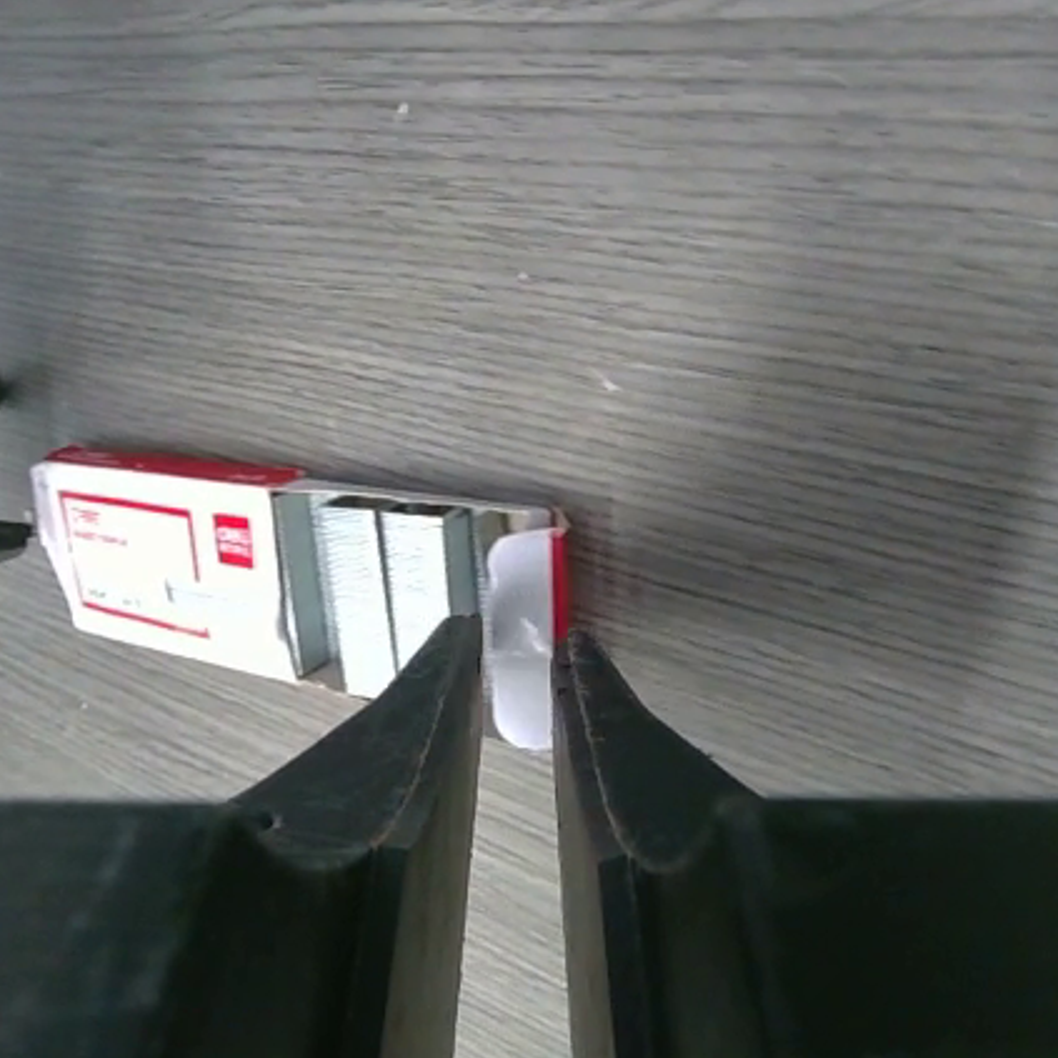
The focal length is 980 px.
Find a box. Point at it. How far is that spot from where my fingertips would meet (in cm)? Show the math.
Where the fingertips would meet: pixel (513, 645), depth ≈ 14.9 cm
Box: pixel (268, 571), depth ≈ 17.6 cm
Ahead = object depth − fingertip depth = 17.6 − 14.9 = 2.7 cm
Right of the fingertips ≈ -4.4 cm
Down from the fingertips ≈ -1.0 cm
Distance = √(ahead² + right² + down²) = √(2.7² + (-4.4)² + (-1.0)²) = 5.3 cm
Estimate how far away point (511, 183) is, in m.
0.144
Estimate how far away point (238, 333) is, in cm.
18.1
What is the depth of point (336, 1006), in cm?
5.7
